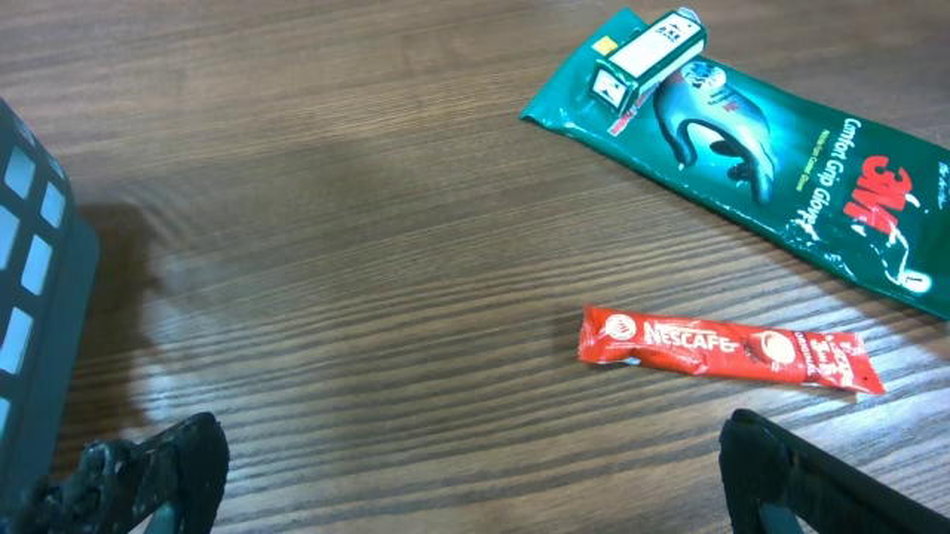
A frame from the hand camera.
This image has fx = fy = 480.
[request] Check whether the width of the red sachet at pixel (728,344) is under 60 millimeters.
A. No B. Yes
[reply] B
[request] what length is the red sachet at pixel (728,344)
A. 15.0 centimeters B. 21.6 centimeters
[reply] A
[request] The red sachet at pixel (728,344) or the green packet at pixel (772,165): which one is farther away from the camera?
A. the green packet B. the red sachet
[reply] A
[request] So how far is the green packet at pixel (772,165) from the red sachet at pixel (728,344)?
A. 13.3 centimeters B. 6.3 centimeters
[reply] A
